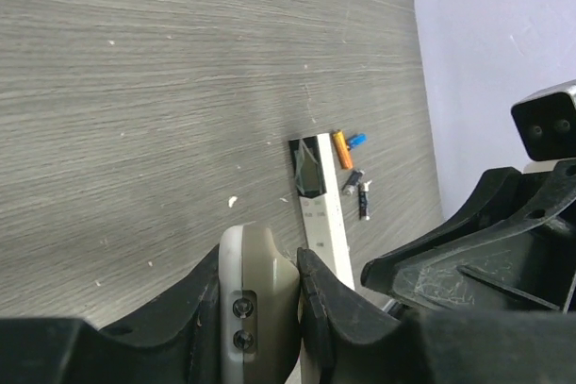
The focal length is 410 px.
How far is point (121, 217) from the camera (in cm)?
23.3
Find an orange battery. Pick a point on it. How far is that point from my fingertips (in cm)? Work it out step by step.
Where the fingertips would meet: pixel (260, 257), depth: about 14.9 cm
Orange battery: pixel (340, 143), depth: about 42.6 cm
Ahead = object depth - fingertip depth = 42.6 - 14.9 = 27.7 cm
Right of the fingertips: about 7.8 cm
Down from the fingertips: about -8.4 cm
Straight-line distance = sqrt(ahead^2 + right^2 + down^2) = sqrt(27.7^2 + 7.8^2 + (-8.4)^2) = 30.0 cm
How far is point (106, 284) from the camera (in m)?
0.224
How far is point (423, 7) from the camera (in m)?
0.672
